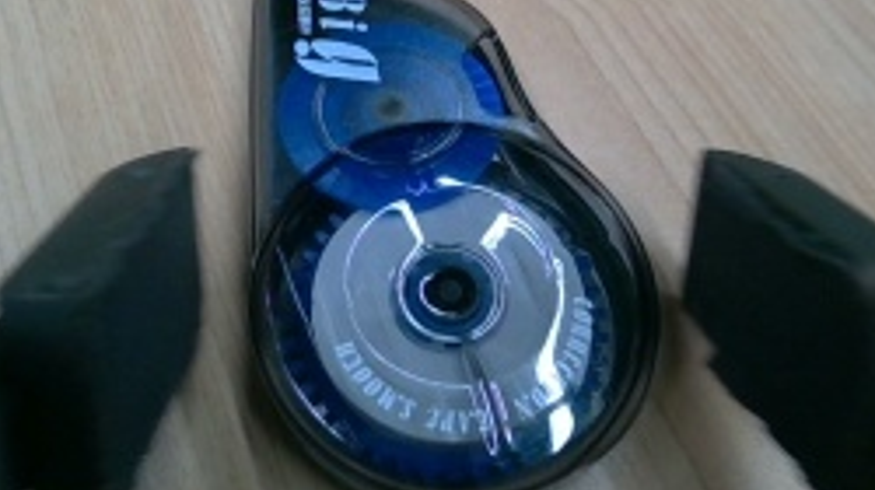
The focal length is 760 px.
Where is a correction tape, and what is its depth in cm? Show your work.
Position in the image: (453, 295)
Endpoints: (253, 197), (610, 197)
Apparent size = 610 - 253 = 357 px
Physical size ≈ 4.7 cm
Depth = focal length · physical size / apparent size = 760 · 4.7 / 357 = 10.0 cm
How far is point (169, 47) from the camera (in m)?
0.126
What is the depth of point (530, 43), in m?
0.126
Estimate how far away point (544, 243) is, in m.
0.096
